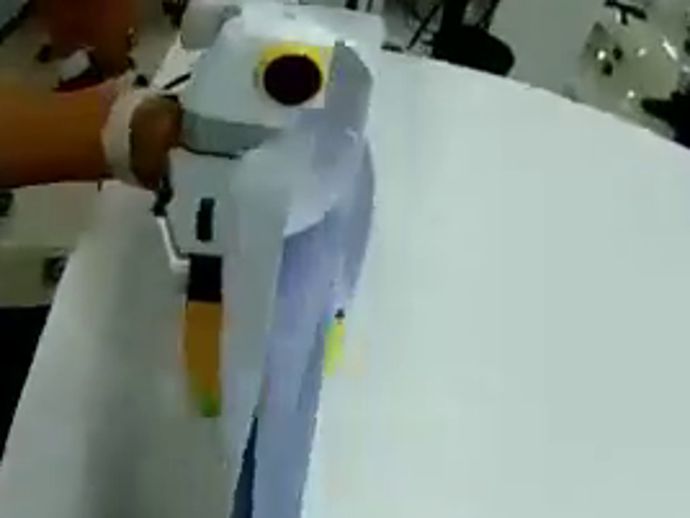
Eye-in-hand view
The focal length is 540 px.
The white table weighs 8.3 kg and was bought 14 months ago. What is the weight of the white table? 8.3 kg
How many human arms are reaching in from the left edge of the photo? One
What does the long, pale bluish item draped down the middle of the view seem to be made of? Fabric, by the look of it
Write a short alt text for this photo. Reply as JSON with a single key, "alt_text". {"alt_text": "A blurry view of a hand reaching in from the left over a white table, with a pale bluish cloth-like item and an orange and black object."}
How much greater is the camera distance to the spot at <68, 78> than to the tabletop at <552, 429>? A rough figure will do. 1351mm
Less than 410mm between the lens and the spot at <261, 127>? Yes
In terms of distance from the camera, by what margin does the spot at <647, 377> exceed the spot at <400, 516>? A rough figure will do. 103mm
